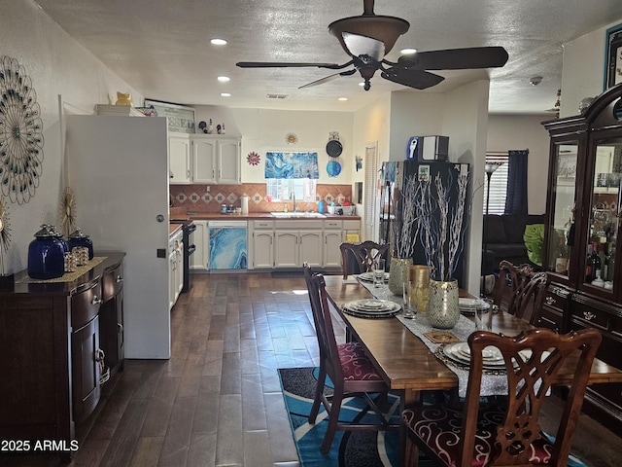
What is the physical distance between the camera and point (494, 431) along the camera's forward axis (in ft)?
6.88

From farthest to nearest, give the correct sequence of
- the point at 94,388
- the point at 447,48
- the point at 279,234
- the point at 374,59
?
the point at 279,234, the point at 447,48, the point at 94,388, the point at 374,59

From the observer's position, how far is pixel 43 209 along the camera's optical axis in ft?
11.6

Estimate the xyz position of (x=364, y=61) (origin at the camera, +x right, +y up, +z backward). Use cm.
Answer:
(26, 83, -254)

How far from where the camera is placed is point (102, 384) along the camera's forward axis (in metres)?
3.50

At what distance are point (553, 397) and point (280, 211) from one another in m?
5.62

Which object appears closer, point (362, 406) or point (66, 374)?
point (66, 374)

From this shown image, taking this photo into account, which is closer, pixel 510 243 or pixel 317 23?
pixel 317 23

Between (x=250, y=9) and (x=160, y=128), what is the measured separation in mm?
1174

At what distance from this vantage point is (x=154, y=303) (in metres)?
4.14

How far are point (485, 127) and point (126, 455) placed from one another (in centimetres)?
477

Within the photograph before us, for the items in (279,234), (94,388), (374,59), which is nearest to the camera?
(374,59)

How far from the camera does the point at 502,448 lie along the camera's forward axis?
1.89 meters

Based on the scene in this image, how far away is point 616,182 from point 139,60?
4051 millimetres

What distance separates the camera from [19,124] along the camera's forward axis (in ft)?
10.3

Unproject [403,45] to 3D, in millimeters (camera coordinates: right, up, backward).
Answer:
(749, 1518, -4227)

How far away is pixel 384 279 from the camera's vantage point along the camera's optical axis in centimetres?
371

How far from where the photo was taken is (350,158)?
862 cm

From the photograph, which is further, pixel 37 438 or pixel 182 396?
pixel 182 396

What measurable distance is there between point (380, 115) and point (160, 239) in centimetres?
394

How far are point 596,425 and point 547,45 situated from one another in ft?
9.20

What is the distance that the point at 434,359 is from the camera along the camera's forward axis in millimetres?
2219

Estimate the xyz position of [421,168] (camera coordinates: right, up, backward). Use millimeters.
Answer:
(1229, 720, -5832)
